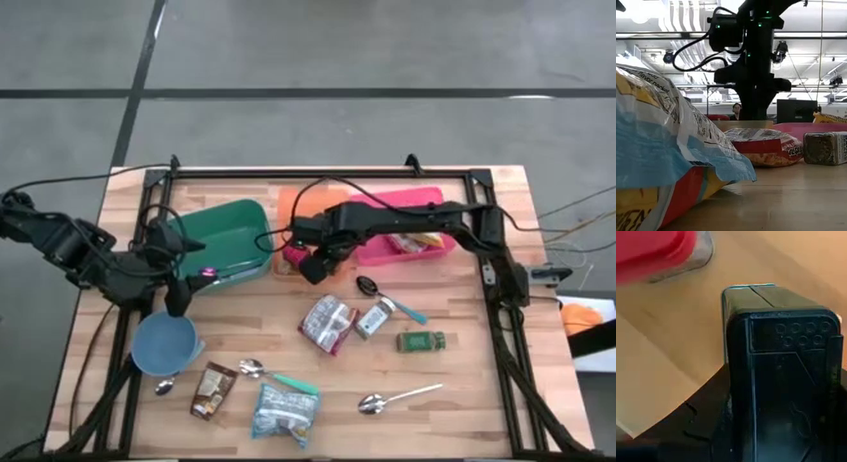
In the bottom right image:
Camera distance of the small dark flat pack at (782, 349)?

8.0 cm

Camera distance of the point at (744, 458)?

8.7 cm

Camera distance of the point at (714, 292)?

17.4 cm

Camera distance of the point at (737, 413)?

8.6 cm

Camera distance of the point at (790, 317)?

7.8 cm

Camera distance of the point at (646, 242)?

8.9 cm

